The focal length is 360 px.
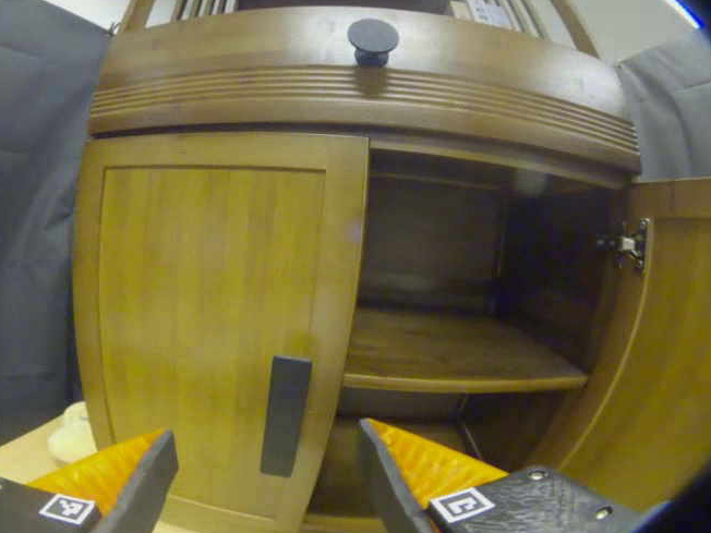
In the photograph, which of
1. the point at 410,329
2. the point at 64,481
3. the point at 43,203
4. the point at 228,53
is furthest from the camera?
the point at 43,203

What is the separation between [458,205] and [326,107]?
14.55 inches

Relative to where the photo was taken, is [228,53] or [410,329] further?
[410,329]

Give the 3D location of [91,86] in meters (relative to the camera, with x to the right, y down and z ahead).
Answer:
(-0.862, -0.735, 0.796)

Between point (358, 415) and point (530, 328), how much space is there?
1.155 ft

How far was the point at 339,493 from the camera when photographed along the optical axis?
0.374m

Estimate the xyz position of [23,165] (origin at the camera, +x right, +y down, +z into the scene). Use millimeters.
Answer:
(-893, -332, 597)

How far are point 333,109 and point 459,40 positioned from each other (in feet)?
0.480

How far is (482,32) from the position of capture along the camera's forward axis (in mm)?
240

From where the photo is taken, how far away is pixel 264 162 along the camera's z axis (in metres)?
0.254

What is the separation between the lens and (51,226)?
73.3 centimetres

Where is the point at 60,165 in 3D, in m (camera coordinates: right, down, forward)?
(-0.874, -0.364, 0.737)

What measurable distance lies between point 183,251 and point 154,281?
0.147 feet

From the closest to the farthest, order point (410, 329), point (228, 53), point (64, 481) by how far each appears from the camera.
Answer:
point (64, 481), point (228, 53), point (410, 329)

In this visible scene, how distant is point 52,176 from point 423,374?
1117mm

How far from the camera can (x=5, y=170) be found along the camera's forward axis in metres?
0.538

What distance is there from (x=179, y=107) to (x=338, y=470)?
21.30 inches

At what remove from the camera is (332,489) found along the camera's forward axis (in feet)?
1.246

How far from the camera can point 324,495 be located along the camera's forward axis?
1.200 feet

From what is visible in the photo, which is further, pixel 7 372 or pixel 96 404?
pixel 7 372

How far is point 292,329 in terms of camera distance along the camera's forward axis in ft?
0.913

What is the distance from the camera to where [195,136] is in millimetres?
248

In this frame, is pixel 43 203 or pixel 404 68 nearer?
pixel 404 68
